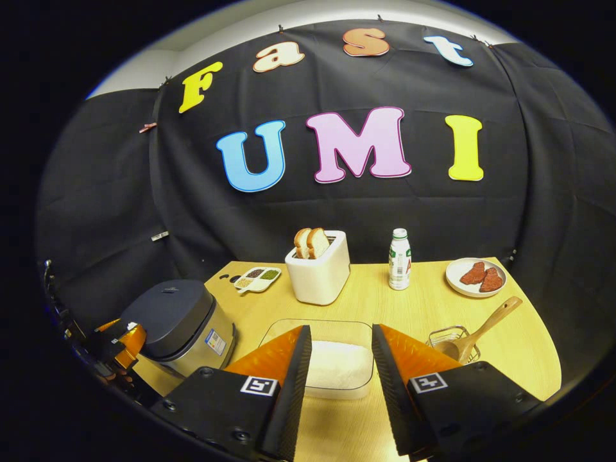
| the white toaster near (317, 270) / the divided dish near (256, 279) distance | 308 mm |
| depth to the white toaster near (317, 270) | 505 mm |
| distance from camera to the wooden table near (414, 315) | 430 mm |
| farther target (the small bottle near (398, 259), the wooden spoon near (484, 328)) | the small bottle |
